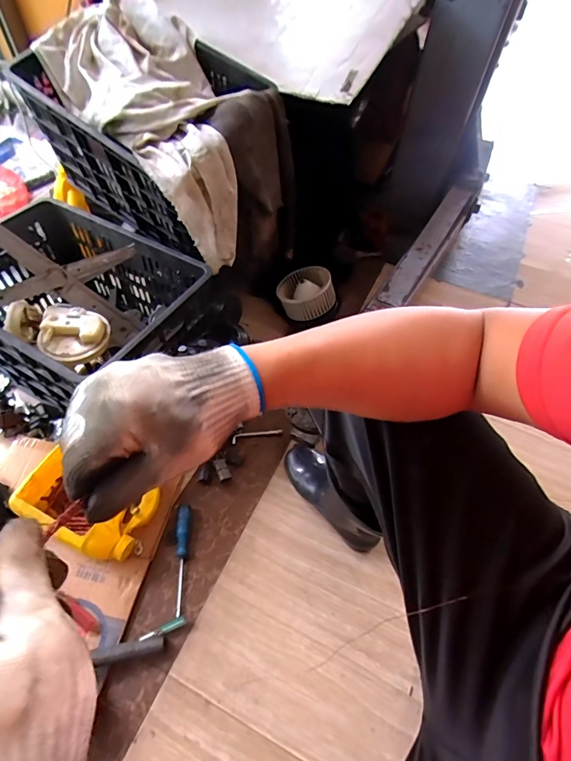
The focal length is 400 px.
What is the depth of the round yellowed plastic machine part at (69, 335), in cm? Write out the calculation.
Edges: (36, 336), (110, 336)
Real size across the view ≈ 13.4 cm
Size in pixels = 110 - 36 = 74 px
Depth = focal length · real size / size in pixels = 400 · 13.4 / 74 = 72.4 cm
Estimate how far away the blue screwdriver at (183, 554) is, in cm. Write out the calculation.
Edges: (185, 504), (177, 619)
Real size across the view ≈ 21.1 cm
Size in pixels = √((185 - 177)² + (619 - 504)²) = 115 px
Depth = focal length · real size / size in pixels = 400 · 21.1 / 115 = 73.4 cm
